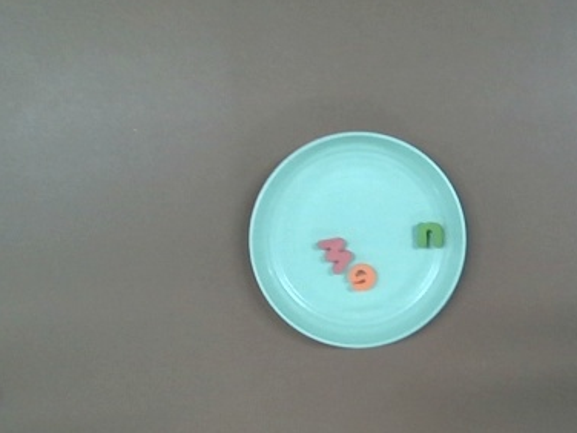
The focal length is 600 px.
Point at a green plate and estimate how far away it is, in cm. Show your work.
Pixel: (310, 200)
Edge pixels: (249, 240), (465, 240)
Size in pixels = 465 - 249 = 216 px
True size ~ 19.8 cm
Distance from the camera = focal length * true size / size in pixels = 600 * 19.8 / 216 = 55.0 cm
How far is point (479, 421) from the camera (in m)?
0.596
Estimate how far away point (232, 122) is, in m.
0.549
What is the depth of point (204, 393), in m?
0.591
